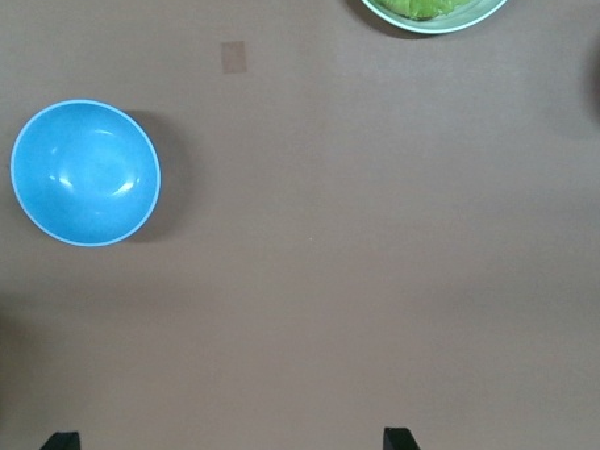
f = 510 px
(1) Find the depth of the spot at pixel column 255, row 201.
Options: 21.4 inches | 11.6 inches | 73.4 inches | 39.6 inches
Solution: 21.4 inches
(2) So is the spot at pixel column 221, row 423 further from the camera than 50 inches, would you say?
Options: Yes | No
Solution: No
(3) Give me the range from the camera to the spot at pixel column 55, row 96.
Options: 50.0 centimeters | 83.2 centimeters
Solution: 50.0 centimeters
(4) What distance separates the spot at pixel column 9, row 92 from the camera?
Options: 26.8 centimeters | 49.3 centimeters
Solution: 49.3 centimeters
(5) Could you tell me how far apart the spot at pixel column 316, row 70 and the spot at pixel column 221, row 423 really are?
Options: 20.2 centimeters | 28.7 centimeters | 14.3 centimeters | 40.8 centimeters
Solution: 40.8 centimeters
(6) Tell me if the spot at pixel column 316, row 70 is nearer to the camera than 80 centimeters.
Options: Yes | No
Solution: Yes
